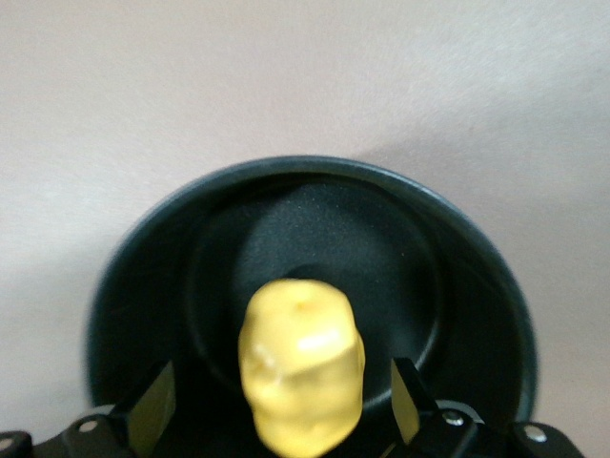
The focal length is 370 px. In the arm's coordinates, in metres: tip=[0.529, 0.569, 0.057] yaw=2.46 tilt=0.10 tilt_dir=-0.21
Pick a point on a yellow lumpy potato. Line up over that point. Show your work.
Yellow lumpy potato: at (300, 375)
Where the gripper would land: (285, 357)
Error right in the picture ~ 0.008 m
Error up in the picture ~ -0.008 m
Picture right, in the arm's axes = (cos(yaw), sin(yaw)) = (cos(2.46), sin(2.46)) = (-0.777, 0.630)
Picture up, in the arm's axes = (-sin(yaw), cos(yaw)) = (-0.630, -0.777)
Move = error right * picture right + error up * picture up = 0.008 * (-0.777, 0.630) + (-0.008) * (-0.630, -0.777) = (-0.001, 0.011) m
Target = tip + move = (0.529, 0.569) + (-0.001, 0.011) = (0.528, 0.580) m
Distance to move = sqrt((-0.001)**2 + 0.011**2) = 0.011 m
Lined up to begin with (within 0.02 m)? 0.011 < 0.02, so yes
